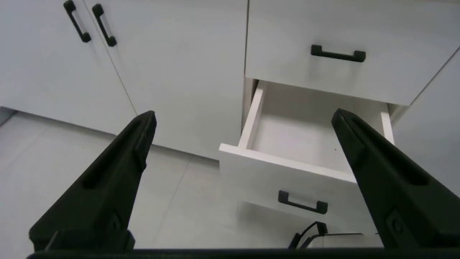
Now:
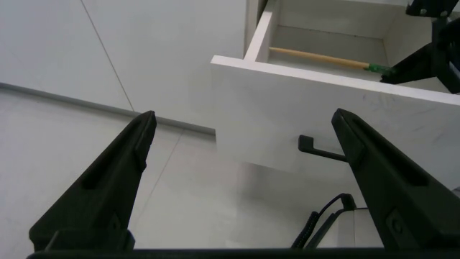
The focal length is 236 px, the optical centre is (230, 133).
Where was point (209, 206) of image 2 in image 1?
[213, 224]
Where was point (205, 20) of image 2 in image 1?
[213, 90]
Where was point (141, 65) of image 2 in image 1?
[160, 113]
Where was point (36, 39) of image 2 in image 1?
[72, 89]
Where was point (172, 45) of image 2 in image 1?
[186, 103]
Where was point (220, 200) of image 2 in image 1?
[222, 220]
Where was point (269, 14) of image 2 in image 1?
[261, 92]
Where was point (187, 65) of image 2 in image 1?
[197, 116]
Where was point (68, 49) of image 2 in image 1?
[99, 97]
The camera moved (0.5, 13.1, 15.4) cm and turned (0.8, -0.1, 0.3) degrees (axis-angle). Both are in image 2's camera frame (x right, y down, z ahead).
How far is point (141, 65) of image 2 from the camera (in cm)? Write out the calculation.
Match in image 1: (160, 113)
Lens distortion: small
Corrected for the turn = (160, 113) rotated by (-0.8, 0.1, -0.3) degrees = (160, 117)
Disparity in y = 117 - 65 = 52 px
Pixels from centre = 117 - 133 = -16 px
Depth = (focal length * move down - pixels from centre * move ahead) / disparity = (236 * 13.1 - (-16) * 15.4) / 52 = (3091.6 - (-246.4)) / 52 = 3338 / 52 = 64.2 cm
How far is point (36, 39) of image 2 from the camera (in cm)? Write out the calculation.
Match in image 1: (72, 89)
Lens distortion: small
Corrected for the turn = (72, 89) rotated by (-0.8, 0.1, -0.3) degrees = (73, 93)
Disparity in y = 93 - 39 = 54 px
Pixels from centre = 93 - 133 = -40 px
Depth = (focal length * move down - pixels from centre * move ahead) / disparity = (236 * 13.1 - (-40) * 15.4) / 54 = (3091.6 - (-616)) / 54 = 3707.6 / 54 = 68.7 cm
